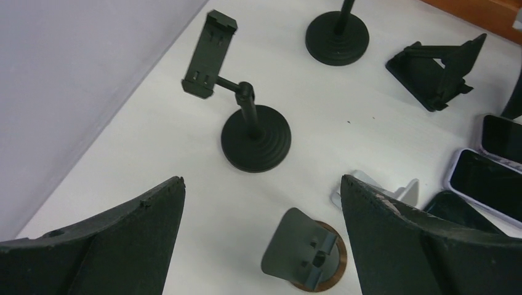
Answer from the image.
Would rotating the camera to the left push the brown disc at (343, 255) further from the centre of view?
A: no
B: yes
B
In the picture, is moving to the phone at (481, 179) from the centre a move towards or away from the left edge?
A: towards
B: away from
B
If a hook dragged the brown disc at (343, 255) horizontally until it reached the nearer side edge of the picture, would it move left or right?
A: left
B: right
B
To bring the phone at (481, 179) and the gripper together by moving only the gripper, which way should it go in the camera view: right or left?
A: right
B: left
A
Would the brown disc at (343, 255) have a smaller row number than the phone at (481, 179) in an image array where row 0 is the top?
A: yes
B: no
B
